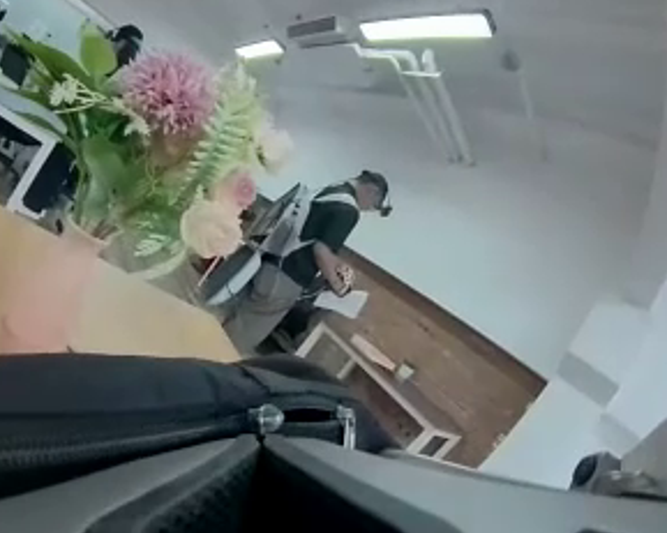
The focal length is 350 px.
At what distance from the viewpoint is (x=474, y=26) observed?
6.531 ft

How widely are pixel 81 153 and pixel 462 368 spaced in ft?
9.591

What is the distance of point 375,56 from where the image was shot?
277.2 cm

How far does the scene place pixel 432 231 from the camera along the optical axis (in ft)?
10.894

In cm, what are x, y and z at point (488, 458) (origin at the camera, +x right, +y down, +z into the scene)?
(109.5, 127.9, 219.7)

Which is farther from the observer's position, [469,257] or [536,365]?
[469,257]

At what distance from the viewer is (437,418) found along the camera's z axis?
2266 millimetres

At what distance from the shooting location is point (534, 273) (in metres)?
2.700

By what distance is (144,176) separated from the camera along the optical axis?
8.45 inches

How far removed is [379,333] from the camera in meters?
3.202

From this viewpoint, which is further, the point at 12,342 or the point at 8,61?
the point at 8,61

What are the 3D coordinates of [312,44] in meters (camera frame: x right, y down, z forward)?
(-0.130, -2.248, 3.214)

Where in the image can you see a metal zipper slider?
[273,418]

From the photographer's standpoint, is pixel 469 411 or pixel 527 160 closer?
pixel 469 411

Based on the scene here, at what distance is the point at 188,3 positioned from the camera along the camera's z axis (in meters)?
4.264

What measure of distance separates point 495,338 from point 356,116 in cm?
322.7

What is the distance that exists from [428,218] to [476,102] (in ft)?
3.892

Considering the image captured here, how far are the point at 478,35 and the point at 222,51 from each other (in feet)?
14.547
